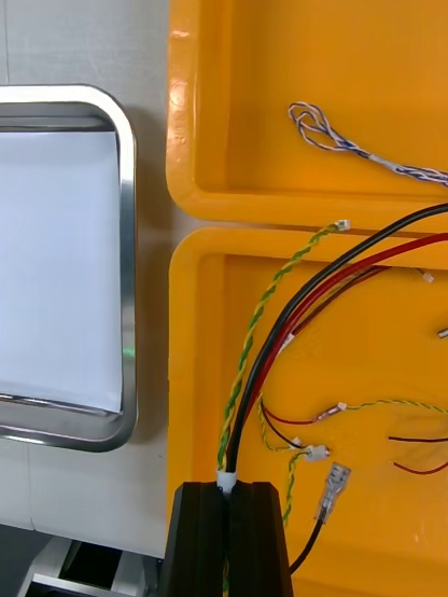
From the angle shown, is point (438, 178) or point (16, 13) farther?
point (16, 13)

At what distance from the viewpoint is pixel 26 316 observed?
1.114 feet

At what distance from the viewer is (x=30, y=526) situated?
39.3cm

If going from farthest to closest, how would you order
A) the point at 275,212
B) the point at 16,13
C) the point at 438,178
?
1. the point at 16,13
2. the point at 438,178
3. the point at 275,212

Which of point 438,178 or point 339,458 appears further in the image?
point 339,458

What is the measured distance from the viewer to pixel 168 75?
8.55 inches

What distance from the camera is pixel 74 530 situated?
0.386m

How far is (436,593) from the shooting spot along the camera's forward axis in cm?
32.5

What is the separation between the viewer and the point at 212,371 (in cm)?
30.6

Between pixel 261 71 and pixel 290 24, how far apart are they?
0.032 m

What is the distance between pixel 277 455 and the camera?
12.76 inches

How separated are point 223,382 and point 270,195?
0.501 feet

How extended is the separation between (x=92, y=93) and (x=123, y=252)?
10.1 centimetres

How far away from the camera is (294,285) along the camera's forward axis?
0.293 m

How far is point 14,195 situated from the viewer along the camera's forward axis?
31.9 cm

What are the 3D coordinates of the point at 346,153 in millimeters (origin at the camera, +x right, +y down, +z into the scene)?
(78, -93, 268)

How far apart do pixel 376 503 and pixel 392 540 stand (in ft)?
0.109

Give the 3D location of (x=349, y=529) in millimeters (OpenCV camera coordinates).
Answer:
(96, 177, 327)

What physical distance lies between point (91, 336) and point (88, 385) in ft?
0.135

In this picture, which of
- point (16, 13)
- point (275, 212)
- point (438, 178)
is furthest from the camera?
point (16, 13)

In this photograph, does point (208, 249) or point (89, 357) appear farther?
point (89, 357)

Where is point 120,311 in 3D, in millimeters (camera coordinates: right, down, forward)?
(-78, 10, 322)

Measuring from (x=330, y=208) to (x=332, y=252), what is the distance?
23 mm
